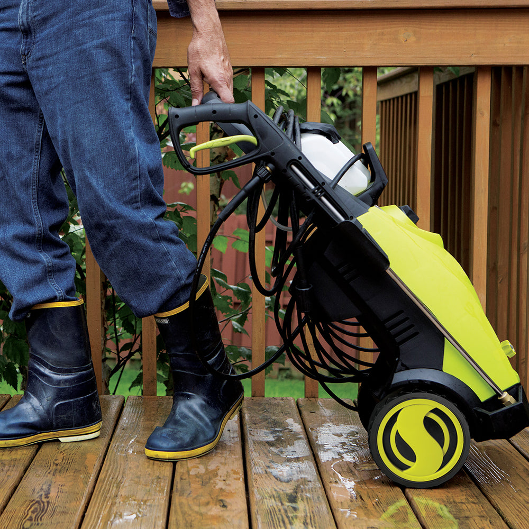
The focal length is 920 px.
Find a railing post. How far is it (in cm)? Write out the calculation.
Position in the image: (312, 117)
Opposite edges: (310, 397), (315, 66)
Apparent size = sqrt((315 - 310)^2 + (397 - 66)^2) = 331 px
Physical size ≈ 72.3 cm
Depth = focal length * physical size / apparent size = 920 * 72.3 / 331 = 201.0 cm
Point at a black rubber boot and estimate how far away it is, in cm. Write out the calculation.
Position in the image: (194, 384)
Opposite edges: (188, 458), (203, 276)
Apparent size = sqrt((203 - 188)^2 + (458 - 276)^2) = 183 px
Physical size ≈ 34.5 cm
Depth = focal length * physical size / apparent size = 920 * 34.5 / 183 = 173.4 cm
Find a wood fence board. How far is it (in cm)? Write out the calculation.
Position in the image: (259, 263)
Opposite edges: (259, 67), (259, 395)
Apparent size = 395 - 67 = 328 px
Physical size ≈ 72.9 cm
Depth = focal length * physical size / apparent size = 920 * 72.9 / 328 = 204.5 cm
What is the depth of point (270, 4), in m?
1.91
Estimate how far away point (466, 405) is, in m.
1.57
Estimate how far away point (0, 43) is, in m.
1.68
